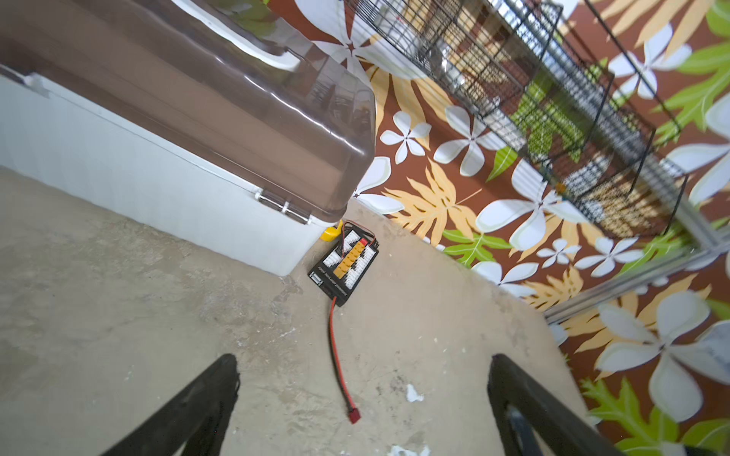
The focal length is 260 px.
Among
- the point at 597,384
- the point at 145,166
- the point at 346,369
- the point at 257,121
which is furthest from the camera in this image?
the point at 597,384

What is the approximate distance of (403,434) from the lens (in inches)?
12.66

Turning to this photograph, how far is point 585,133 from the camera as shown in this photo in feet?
1.500

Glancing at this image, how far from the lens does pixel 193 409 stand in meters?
0.071

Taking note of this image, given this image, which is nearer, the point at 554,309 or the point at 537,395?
the point at 537,395

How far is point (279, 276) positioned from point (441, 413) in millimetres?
298

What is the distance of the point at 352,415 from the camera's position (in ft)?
0.960

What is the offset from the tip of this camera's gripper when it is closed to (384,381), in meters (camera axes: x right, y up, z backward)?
(0.029, -0.148, -0.255)

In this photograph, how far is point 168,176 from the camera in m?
0.236

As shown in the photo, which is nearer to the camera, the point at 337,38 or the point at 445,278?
the point at 337,38

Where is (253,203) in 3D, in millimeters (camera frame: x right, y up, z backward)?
(-109, 20, -252)

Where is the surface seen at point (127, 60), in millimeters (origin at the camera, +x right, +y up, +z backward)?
(-167, 109, -180)

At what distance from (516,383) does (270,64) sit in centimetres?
24.2

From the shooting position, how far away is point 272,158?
224 mm

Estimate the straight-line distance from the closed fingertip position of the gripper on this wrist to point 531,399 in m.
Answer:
0.053

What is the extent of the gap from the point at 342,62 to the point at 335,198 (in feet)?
0.982

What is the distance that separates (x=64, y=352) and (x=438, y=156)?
1.836 feet

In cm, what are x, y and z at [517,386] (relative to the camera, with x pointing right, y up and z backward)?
(4.8, -4.7, -7.9)

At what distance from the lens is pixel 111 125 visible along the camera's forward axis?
205mm

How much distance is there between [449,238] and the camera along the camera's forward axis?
663 millimetres

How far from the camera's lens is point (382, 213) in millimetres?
627

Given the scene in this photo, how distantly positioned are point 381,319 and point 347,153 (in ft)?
0.907

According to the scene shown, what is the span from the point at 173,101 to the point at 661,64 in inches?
25.82

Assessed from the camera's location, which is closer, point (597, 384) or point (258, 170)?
point (258, 170)

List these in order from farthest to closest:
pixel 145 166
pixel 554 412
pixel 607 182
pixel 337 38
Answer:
1. pixel 607 182
2. pixel 337 38
3. pixel 145 166
4. pixel 554 412

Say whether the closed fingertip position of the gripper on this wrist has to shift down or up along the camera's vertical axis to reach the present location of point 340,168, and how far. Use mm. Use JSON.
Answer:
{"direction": "up", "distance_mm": 99}

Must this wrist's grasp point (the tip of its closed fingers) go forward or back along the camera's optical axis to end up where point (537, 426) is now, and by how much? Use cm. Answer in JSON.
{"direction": "back", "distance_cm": 2.5}
